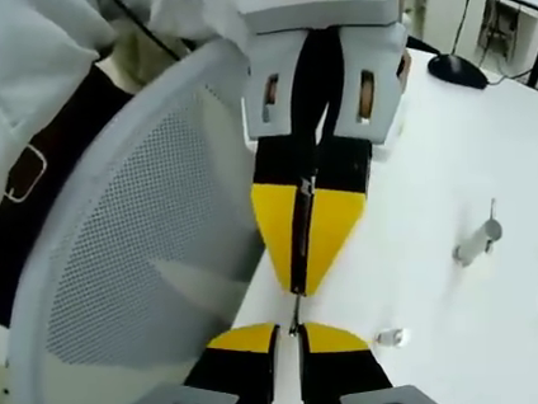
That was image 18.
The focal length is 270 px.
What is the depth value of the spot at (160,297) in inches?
9.1
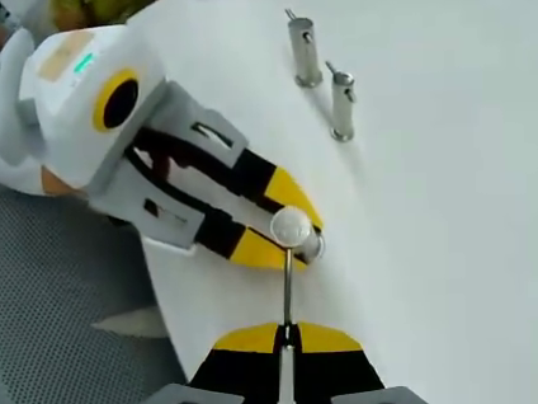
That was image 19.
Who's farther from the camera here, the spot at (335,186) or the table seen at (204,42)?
table seen at (204,42)
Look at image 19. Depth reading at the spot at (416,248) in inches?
6.4
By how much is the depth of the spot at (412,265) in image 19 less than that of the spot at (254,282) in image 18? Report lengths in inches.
3.4
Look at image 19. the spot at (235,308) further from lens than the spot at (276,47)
No.
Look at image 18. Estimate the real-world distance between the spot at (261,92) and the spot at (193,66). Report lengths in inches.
5.2
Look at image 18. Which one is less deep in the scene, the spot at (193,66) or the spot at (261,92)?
spot at (261,92)
